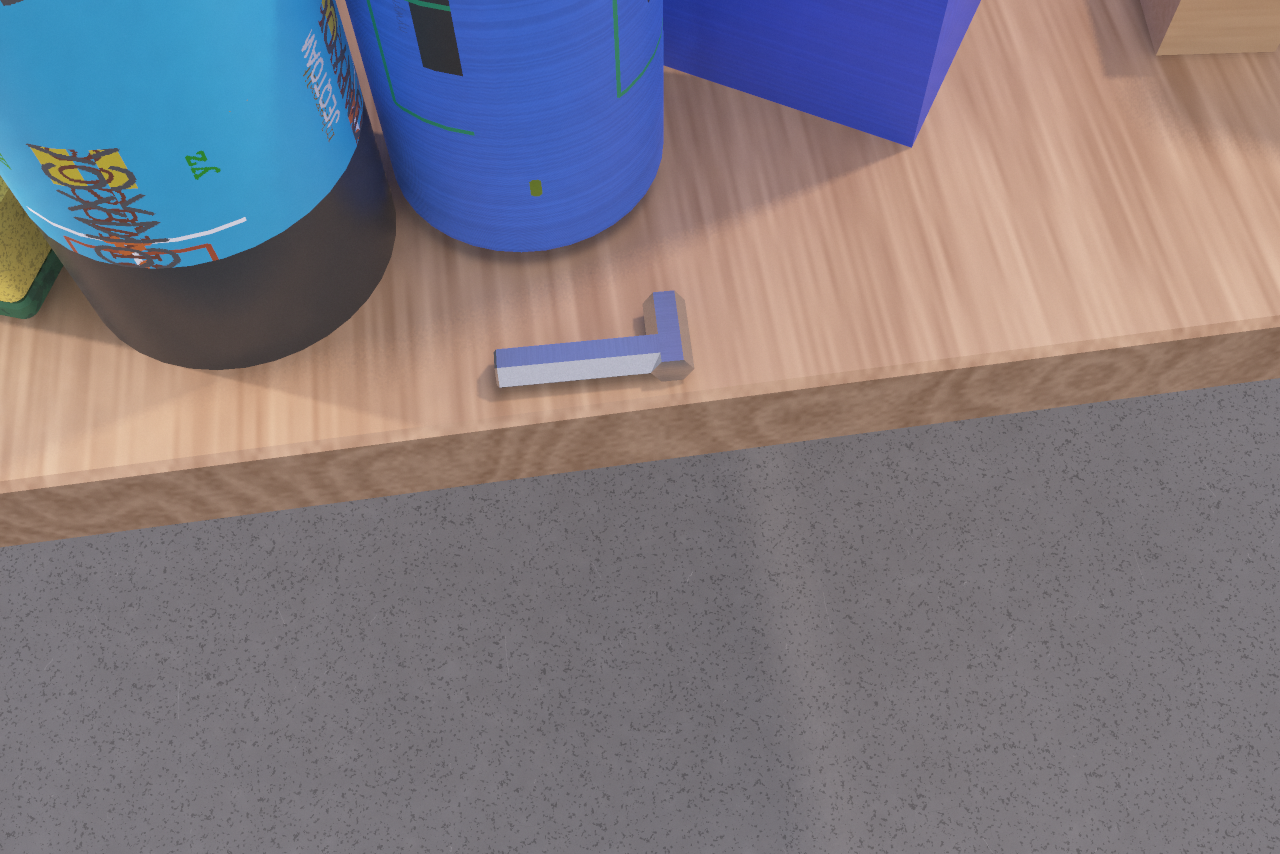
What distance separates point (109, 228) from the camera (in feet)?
0.83

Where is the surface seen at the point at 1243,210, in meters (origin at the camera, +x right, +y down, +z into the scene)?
(0.147, -0.053, 0.316)

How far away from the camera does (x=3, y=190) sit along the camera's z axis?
0.29m

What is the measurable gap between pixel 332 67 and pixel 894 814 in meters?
0.83

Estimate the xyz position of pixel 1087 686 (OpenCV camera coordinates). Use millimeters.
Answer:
(348, 202, 1010)

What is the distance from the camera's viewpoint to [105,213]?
0.25 metres

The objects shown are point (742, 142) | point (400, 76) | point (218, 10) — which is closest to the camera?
point (218, 10)

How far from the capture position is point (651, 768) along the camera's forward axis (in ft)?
3.23

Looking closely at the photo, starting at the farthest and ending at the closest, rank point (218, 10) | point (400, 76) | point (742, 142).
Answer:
1. point (742, 142)
2. point (400, 76)
3. point (218, 10)

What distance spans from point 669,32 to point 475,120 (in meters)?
0.09

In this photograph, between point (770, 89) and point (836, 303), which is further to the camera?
point (770, 89)

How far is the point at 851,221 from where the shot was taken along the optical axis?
1.037ft

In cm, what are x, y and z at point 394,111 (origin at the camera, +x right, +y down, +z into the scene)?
(-5.3, -6.8, 27.9)

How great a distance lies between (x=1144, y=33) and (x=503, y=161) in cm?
18.2

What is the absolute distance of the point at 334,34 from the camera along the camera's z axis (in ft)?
0.85

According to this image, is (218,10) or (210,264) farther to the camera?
(210,264)

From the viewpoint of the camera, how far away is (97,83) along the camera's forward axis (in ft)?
0.72

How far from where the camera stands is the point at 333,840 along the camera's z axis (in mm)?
964

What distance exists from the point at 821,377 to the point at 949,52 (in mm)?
95

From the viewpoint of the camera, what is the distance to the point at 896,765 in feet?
3.23

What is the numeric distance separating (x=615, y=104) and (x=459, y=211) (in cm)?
4.6

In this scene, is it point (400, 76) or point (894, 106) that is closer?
point (400, 76)
